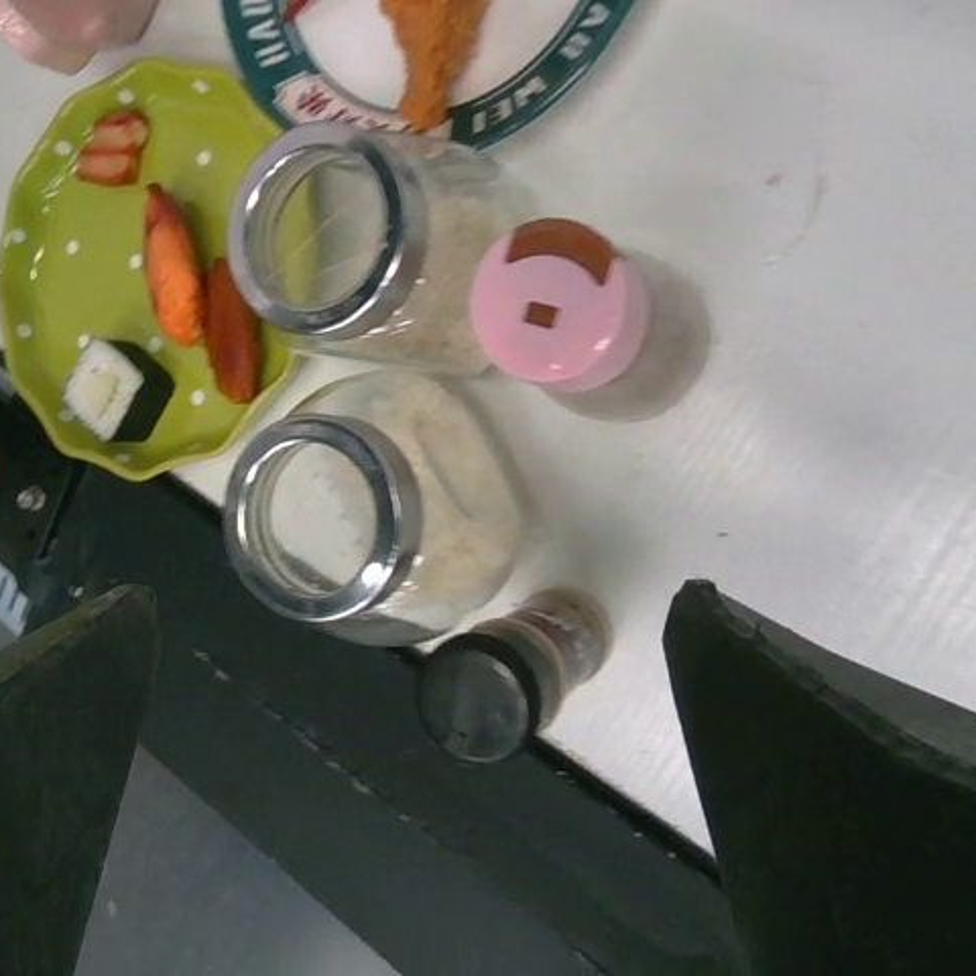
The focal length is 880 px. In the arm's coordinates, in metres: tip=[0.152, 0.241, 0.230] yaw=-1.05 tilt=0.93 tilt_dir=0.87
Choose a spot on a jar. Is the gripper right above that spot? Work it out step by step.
Jar: pixel (373, 212)
Going straight down, the gripper lands at: (650, 528)
Offset right in the image ≈ -0.067 m
Offset up in the image ≈ 0.104 m
Image right, in the arm's axes = (cos(yaw), sin(yaw)) = (cos(-1.05), sin(-1.05)) = (0.498, -0.867)
Image up, in the arm's axes = (-sin(yaw), cos(yaw)) = (0.867, 0.498)
Move = offset right × image right + offset up × image up = -0.067 × (0.498, -0.867) + 0.104 × (0.867, 0.498) = (0.057, 0.110) m
Target = tip + move = (0.152, 0.241) + (0.057, 0.110) = (0.209, 0.351) m
Length of the move = √(0.057² + 0.110²) = 0.124 m
Lined up (within 0.02 m)? 0.124 ≥ 0.02, so no
